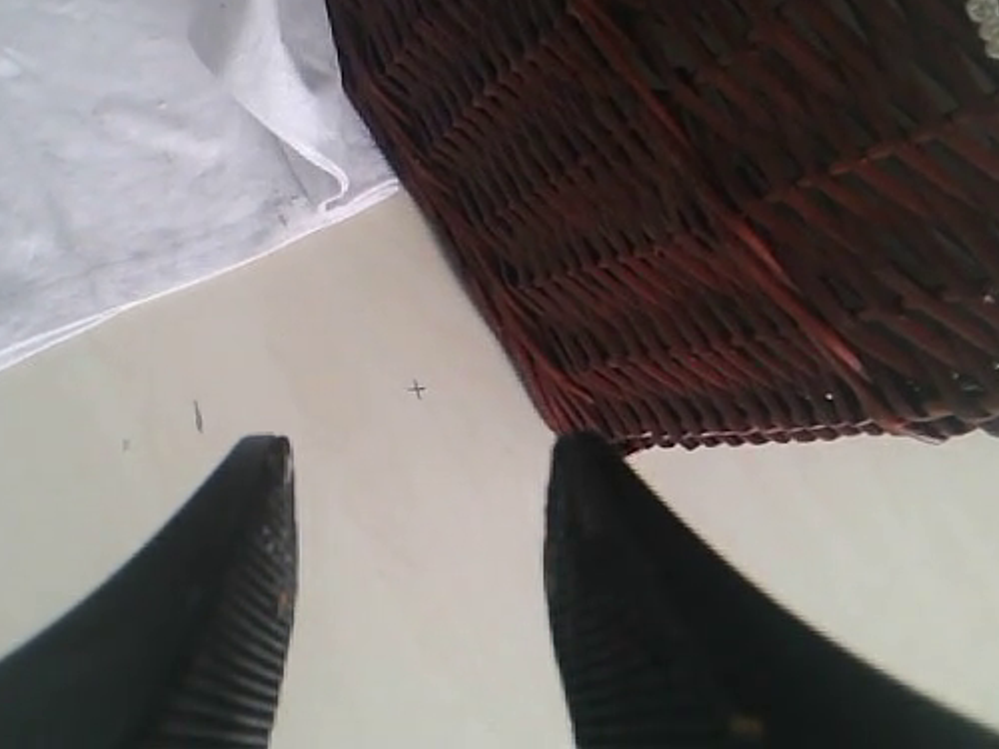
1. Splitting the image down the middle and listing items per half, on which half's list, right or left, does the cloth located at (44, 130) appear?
left
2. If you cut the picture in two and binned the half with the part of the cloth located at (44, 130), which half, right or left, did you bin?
left
